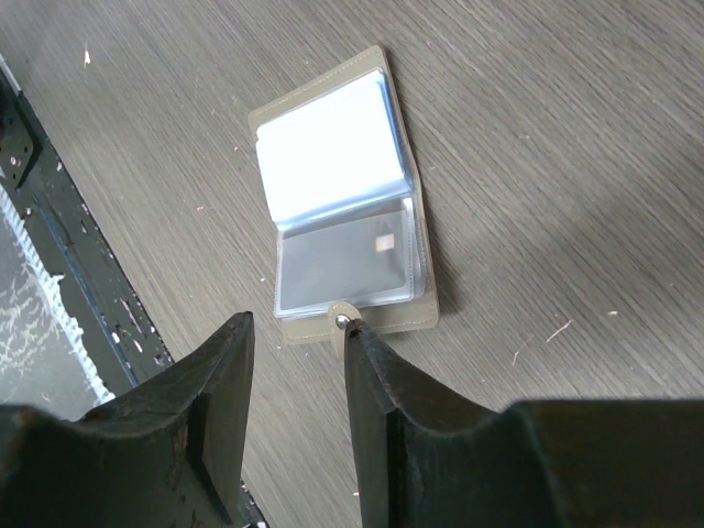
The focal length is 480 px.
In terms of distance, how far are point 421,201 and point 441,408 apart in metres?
0.196

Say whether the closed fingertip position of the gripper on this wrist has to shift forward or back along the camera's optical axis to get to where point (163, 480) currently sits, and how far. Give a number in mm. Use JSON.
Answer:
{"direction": "back", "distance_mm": 95}

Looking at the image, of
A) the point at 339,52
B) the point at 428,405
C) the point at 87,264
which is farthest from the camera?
the point at 87,264

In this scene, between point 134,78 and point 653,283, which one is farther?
point 134,78

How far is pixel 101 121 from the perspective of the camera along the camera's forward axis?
404 millimetres

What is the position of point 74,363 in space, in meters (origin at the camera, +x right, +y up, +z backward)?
(-0.289, -0.104, -0.467)

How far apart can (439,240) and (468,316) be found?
0.145 feet

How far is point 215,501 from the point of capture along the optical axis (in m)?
0.082

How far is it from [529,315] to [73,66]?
0.437 m

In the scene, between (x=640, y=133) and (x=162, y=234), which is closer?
(x=640, y=133)

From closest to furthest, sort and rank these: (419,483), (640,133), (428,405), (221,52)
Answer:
(419,483), (428,405), (640,133), (221,52)

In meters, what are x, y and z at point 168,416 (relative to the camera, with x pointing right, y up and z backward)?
(-0.028, -0.024, -0.071)

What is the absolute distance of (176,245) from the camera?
37.5 centimetres

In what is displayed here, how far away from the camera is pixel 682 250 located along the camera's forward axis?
218 millimetres

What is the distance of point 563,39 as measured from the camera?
0.752 feet

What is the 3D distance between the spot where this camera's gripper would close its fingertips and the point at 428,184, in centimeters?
14.8

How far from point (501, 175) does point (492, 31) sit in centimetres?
7.1

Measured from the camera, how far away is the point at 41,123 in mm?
453

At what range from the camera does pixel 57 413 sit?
49.6 centimetres

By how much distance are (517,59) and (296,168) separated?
0.437 feet

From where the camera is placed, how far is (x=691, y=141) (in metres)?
0.212

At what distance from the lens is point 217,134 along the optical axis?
339mm

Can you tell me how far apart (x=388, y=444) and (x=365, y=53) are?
0.806 ft

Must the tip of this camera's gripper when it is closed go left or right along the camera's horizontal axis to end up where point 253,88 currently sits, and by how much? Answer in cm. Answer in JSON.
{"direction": "left", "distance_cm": 5.0}

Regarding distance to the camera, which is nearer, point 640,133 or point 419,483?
point 419,483

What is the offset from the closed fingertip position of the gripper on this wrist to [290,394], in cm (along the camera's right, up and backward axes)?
(-2.7, -7.3, -18.7)

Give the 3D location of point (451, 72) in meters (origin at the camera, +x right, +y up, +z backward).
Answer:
(0.051, 0.100, -0.255)
